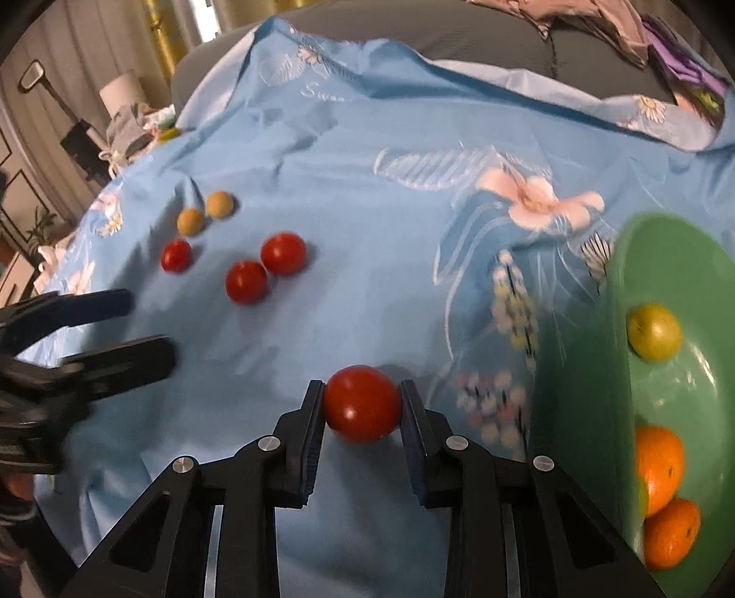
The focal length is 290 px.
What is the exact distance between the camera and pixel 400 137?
0.273 metres

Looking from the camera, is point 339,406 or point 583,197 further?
point 583,197

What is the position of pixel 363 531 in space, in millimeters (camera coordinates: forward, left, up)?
(95, 1, -98)

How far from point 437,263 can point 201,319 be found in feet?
0.528

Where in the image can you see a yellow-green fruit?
(653, 331)

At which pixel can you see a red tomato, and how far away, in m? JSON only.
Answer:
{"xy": [362, 403], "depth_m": 0.099}

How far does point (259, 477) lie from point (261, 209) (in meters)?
0.223

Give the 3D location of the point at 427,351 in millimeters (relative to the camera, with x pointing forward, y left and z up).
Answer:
(147, -31, -27)

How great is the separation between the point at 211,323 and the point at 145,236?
0.118m

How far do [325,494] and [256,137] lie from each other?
1.090 feet

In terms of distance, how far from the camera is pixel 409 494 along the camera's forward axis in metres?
0.105

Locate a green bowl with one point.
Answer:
(621, 367)

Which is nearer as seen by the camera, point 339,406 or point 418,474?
point 418,474

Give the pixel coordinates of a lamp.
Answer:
[122, 91]

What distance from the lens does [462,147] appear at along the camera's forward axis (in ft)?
0.842

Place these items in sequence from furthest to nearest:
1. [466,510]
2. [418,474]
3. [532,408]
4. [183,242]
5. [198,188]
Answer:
[198,188], [183,242], [532,408], [418,474], [466,510]

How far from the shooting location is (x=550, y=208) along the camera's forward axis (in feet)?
0.546

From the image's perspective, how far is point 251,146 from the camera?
265 millimetres

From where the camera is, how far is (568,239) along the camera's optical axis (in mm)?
147

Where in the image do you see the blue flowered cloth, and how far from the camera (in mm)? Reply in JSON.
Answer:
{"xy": [363, 187], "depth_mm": 213}

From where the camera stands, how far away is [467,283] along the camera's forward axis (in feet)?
0.521

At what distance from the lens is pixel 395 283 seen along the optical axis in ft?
0.572
